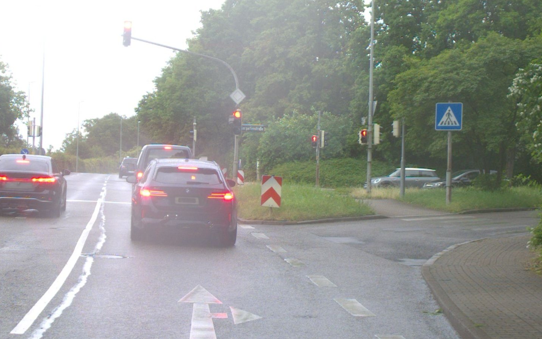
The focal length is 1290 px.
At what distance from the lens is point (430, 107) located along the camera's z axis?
44.0 metres

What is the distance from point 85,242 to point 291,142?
53460 millimetres

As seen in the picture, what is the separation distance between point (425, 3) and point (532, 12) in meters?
9.45

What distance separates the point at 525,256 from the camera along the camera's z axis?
875 inches

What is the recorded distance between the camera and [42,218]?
28855mm

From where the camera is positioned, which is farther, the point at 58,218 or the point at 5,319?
the point at 58,218

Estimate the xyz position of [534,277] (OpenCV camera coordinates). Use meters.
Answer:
(3.65, 1.48, 17.96)

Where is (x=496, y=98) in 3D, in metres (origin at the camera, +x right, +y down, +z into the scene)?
(7.31, -2.29, 42.04)

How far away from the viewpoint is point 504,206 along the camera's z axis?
40126mm

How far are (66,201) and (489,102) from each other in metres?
19.6

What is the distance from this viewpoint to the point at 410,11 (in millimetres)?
73662

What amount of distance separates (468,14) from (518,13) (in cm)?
273

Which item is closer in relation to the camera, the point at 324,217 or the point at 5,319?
the point at 5,319

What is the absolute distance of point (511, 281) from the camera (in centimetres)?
1733

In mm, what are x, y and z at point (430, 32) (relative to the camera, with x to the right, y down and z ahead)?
(9588, -8209, 78063)

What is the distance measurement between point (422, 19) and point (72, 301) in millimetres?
61574

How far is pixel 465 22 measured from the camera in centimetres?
6726

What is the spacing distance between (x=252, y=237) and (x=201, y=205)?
3.45 meters

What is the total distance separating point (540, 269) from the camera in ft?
63.2

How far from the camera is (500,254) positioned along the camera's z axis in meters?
22.3

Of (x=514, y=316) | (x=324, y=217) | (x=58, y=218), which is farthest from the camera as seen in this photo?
(x=324, y=217)

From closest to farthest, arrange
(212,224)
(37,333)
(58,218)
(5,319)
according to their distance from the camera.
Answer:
(37,333)
(5,319)
(212,224)
(58,218)

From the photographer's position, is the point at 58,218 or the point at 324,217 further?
the point at 324,217
